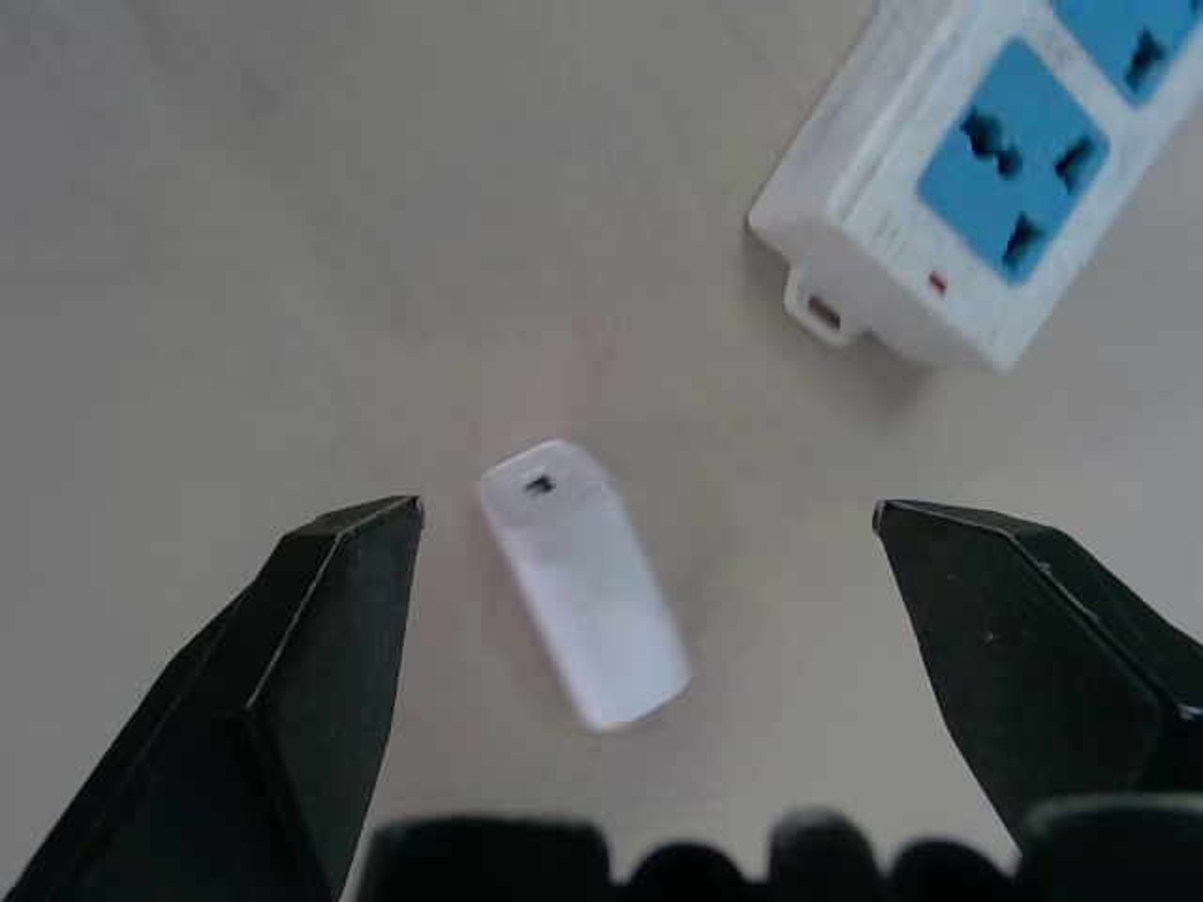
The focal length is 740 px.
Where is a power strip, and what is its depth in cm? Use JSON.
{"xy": [978, 177], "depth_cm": 15.0}
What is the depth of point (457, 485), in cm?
16.6
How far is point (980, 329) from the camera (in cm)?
16.2
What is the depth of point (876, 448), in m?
0.20
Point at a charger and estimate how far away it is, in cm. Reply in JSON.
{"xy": [585, 585], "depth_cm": 16.0}
